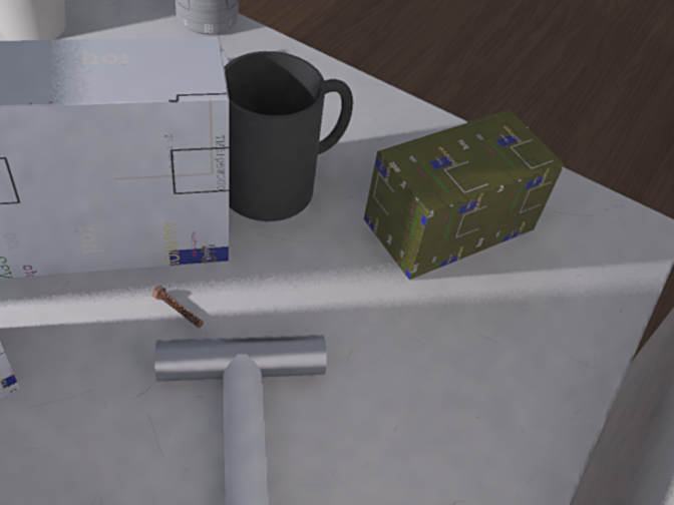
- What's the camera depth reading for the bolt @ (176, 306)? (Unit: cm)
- 52.8 centimeters
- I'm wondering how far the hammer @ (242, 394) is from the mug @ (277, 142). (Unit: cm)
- 17.9 centimeters
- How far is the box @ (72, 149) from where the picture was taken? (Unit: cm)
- 45.7 centimeters
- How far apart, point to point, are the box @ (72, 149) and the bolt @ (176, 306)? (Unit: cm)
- 13.2 centimeters
